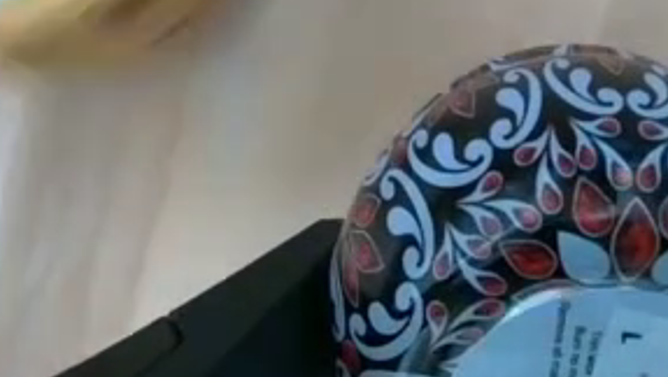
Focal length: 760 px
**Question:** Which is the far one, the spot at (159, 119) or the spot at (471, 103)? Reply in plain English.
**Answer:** The more distant is the spot at (159, 119).

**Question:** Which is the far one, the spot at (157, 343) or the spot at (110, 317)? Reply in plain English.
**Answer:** The more distant is the spot at (110, 317).

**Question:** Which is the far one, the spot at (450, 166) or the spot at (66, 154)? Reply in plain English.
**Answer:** The more distant is the spot at (66, 154).

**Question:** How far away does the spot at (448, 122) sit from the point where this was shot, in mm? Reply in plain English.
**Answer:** That's 81 millimetres.

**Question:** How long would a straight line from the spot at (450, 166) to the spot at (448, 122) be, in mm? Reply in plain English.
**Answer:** I get 6 millimetres.

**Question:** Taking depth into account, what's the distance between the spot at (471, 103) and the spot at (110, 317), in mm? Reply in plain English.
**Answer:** About 97 millimetres apart.

